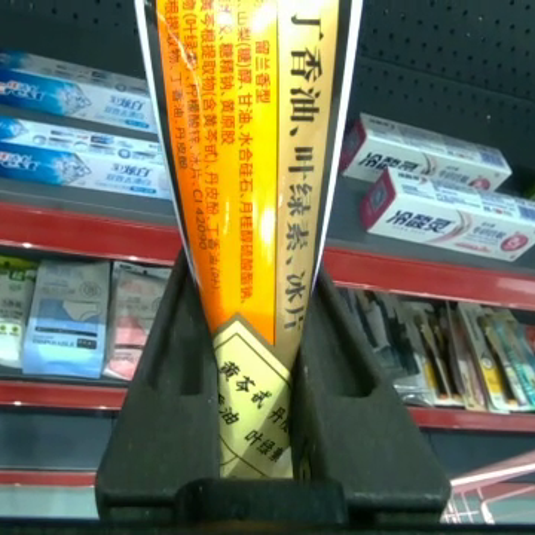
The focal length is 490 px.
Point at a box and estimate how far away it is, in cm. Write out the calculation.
Pixel: (434, 213)
Edge pixels: (449, 248), (463, 185)
Span in pixels = sqrt((463 - 449)**2 + (248 - 185)**2) = 65 px
Physical span ~ 6.8 cm
Depth = focal length * physical span / span in pixels = 490 * 6.8 / 65 = 51.3 cm
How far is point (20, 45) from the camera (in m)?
0.55
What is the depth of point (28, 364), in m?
0.74
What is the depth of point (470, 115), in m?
0.73
